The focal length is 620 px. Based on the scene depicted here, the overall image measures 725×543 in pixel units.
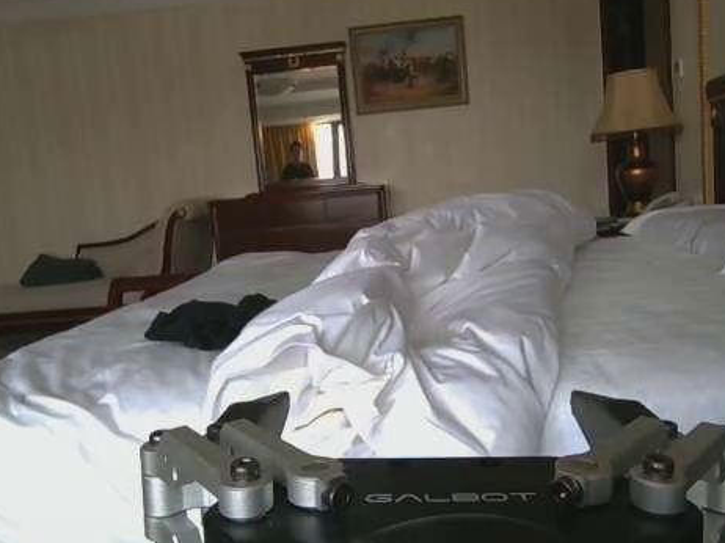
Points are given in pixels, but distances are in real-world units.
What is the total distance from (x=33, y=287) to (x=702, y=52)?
14.015 feet

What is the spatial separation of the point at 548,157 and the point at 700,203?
1611mm

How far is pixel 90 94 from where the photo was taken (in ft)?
15.00

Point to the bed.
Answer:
(710, 350)

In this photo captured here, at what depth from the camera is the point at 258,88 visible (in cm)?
439.3

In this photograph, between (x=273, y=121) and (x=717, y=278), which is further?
(x=273, y=121)

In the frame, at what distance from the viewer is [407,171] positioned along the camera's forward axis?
14.472 feet

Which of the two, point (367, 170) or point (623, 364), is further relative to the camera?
point (367, 170)

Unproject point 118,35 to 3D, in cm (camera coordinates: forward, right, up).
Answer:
(448.6, -173.8, 169.0)

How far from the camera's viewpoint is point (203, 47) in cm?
443.5

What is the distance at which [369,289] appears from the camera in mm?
766

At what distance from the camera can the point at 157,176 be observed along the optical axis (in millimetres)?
4602

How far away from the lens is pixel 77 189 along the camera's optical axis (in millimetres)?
4682

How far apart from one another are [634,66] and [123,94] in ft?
11.70

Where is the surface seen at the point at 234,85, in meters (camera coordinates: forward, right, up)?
(4.450, -0.905, 1.327)

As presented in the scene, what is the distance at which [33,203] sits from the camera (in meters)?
4.74

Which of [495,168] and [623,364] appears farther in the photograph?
[495,168]

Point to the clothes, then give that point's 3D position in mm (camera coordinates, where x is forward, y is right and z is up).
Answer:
[206, 324], at (1142, -281, -96)

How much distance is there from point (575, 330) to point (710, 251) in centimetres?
98.6
